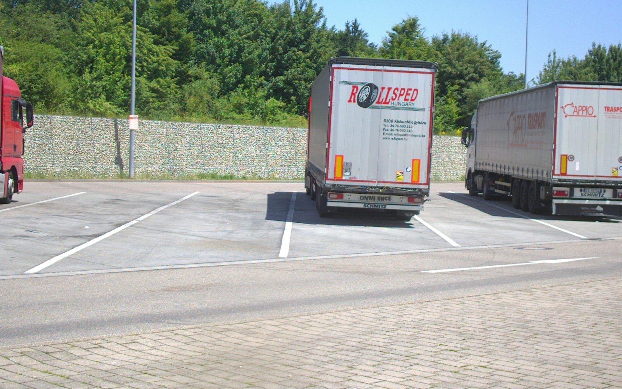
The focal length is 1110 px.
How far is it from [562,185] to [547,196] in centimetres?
224

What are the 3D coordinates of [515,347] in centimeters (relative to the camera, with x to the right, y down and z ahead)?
(167, 125, 897)

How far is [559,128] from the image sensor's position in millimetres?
32375

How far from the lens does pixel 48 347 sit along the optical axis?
26.8ft

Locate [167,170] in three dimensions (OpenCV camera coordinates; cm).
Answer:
(-632, -86, 4968)

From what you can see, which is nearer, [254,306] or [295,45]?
[254,306]

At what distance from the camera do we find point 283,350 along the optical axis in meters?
8.48

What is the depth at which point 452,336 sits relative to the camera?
929cm

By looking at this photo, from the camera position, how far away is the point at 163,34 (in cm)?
5284

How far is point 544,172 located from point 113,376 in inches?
1121

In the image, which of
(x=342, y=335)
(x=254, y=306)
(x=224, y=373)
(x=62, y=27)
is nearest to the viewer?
(x=224, y=373)

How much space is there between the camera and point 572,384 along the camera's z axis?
7506 millimetres

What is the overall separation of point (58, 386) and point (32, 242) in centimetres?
1314

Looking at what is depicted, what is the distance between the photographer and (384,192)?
30.1 m

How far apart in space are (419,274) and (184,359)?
333 inches

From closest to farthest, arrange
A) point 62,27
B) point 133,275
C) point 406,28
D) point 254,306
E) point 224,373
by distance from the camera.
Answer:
point 224,373 < point 254,306 < point 133,275 < point 62,27 < point 406,28

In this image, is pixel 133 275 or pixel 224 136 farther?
pixel 224 136

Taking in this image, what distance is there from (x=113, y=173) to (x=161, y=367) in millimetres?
40554

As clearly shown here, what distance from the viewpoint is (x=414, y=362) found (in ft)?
26.8

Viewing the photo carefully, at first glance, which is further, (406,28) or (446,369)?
(406,28)

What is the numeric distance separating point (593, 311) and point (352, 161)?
15659mm

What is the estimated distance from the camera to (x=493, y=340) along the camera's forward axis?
30.5ft

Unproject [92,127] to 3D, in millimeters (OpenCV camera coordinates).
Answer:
(-9233, -2669, 47274)
